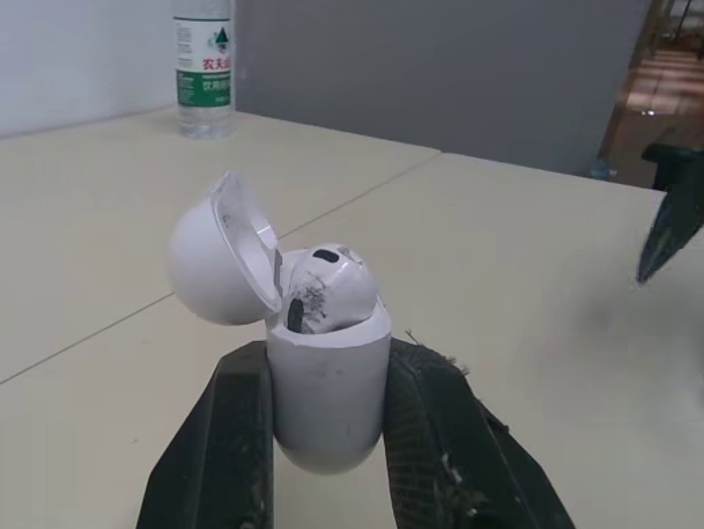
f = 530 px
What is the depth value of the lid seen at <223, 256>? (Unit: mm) 73 millimetres or so.
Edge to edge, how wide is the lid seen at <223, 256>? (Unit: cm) About 2 centimetres, judging by the image.
